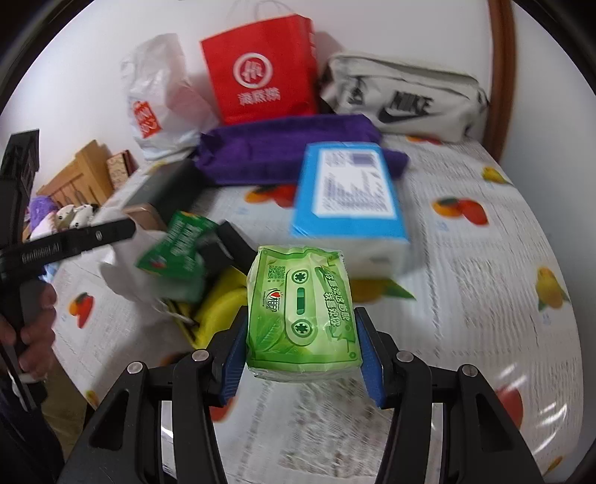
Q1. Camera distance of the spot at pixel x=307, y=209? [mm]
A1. 182 mm

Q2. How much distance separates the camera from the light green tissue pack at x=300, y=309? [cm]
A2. 10.6 cm

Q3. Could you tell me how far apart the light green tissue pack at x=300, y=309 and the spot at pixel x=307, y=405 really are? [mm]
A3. 85 mm

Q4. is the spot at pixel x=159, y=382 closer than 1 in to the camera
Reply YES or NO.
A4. NO

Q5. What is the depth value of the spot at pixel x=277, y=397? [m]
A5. 0.141 m

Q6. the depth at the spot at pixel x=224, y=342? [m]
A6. 0.085 m

